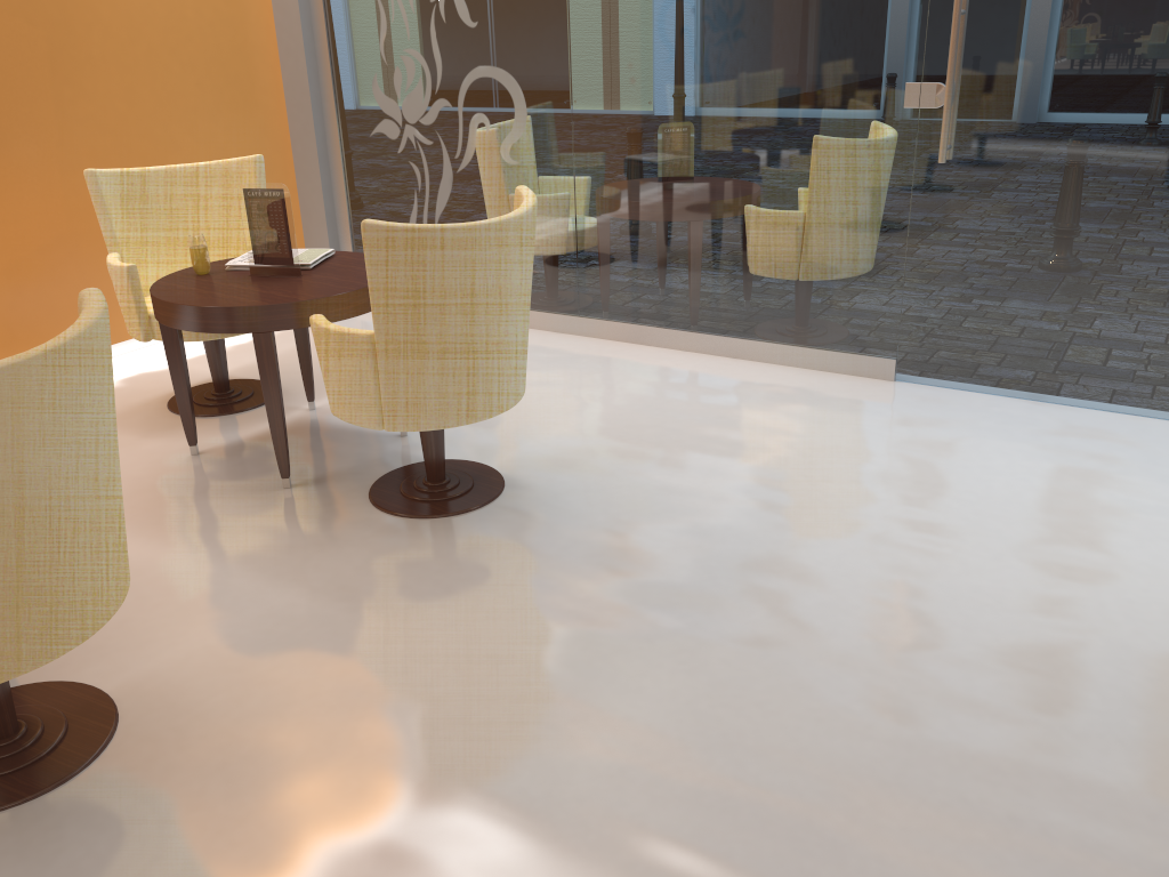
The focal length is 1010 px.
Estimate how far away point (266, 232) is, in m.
3.665
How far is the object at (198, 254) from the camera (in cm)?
378.5
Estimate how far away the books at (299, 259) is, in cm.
395.4
